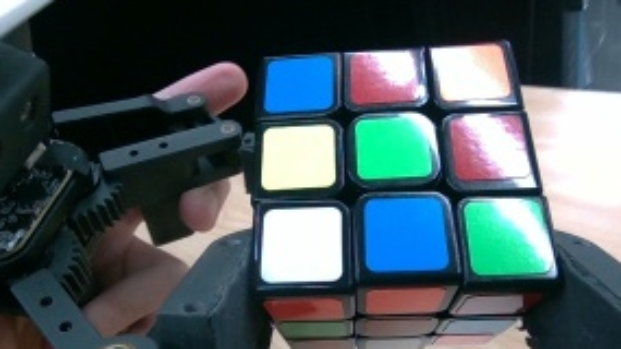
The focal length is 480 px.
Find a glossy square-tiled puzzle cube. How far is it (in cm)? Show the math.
Pixel: (406, 254)
Edge pixels: (255, 209), (542, 189)
Size in pixels = sqrt((542 - 255)^2 + (209 - 189)^2) = 288 px
Actual size ≈ 5.2 cm
Distance = focal length * actual size / size in pixels = 480 * 5.2 / 288 = 8.7 cm
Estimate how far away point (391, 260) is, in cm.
8.1
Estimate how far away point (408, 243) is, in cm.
8.2
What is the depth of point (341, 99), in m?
0.094
